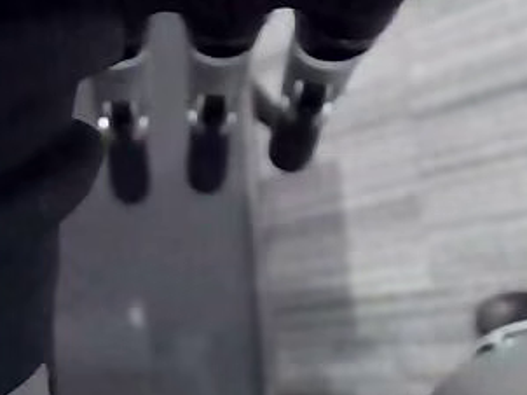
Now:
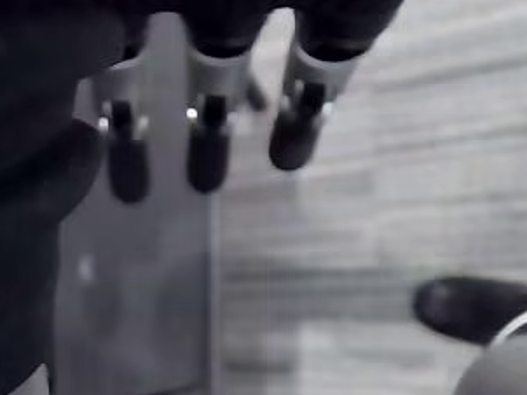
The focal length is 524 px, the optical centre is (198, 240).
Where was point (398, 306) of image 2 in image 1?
[459, 326]
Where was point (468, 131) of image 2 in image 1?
[512, 148]
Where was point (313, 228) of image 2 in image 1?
[364, 255]
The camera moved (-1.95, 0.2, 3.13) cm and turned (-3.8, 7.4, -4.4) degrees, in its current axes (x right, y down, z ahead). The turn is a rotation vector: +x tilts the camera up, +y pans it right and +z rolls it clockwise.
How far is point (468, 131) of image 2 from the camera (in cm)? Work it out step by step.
Same point in image 1: (512, 148)
Lens distortion: small
Corrected for the turn = (512, 148) rotated by (3.8, -7.4, 4.4) degrees = (436, 140)
Shift in x = 436 − 468 = -32 px
Pixels from centre = 436 − 198 = 238 px
Depth = (focal length × move right − pixels from centre × move ahead) ÷ shift = (524 × (-1.95) − 238 × 3.13) ÷ (-32) = (-1021.8 − 744.94) ÷ (-32) = -1766.74 ÷ (-32) = 55.2 cm
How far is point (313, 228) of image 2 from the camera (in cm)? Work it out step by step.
Same point in image 1: (364, 255)
Lens distortion: small
Corrected for the turn = (364, 255) rotated by (3.8, -7.4, 4.4) degrees = (292, 230)
Shift in x = 292 − 313 = -21 px
Pixels from centre = 292 − 198 = 94 px
Depth = (focal length × move right − pixels from centre × move ahead) ÷ shift = (524 × (-1.95) − 94 × 3.13) ÷ (-21) = (-1021.8 − 294.22) ÷ (-21) = -1316.02 ÷ (-21) = 62.7 cm
